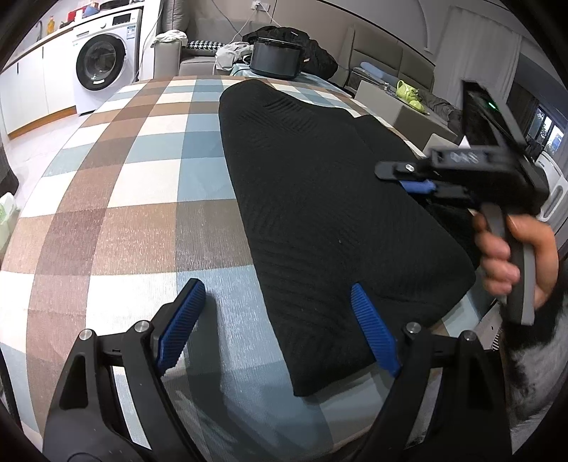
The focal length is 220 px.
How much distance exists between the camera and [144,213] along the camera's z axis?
0.171 meters

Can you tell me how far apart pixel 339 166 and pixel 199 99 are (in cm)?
33.2

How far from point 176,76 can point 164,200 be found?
0.567 m

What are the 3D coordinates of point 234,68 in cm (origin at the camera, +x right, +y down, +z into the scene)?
(-32.2, -119.2, 134.0)

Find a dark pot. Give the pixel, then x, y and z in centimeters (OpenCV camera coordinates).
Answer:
(275,60), at (-0.7, -94.1, 100.3)

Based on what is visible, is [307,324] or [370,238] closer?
[307,324]

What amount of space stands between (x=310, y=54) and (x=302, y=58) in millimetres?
634

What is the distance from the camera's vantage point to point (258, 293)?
150 mm

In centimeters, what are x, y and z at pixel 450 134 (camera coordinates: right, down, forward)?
(94.9, -49.9, 84.3)

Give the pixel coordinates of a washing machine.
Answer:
[101, 68]

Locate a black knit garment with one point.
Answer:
(320, 195)

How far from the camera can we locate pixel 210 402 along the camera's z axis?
0.093m

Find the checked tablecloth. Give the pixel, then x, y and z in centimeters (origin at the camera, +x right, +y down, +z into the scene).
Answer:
(124,195), at (-15.0, -2.9, 17.8)

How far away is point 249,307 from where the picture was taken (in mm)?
142

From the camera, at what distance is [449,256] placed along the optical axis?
0.521ft

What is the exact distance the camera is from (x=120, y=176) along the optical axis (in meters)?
0.194

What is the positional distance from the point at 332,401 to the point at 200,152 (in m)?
0.279

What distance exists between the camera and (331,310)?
13.4cm

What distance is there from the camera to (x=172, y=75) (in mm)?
1291

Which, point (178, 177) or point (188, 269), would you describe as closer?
point (188, 269)

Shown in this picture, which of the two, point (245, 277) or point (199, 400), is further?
point (245, 277)
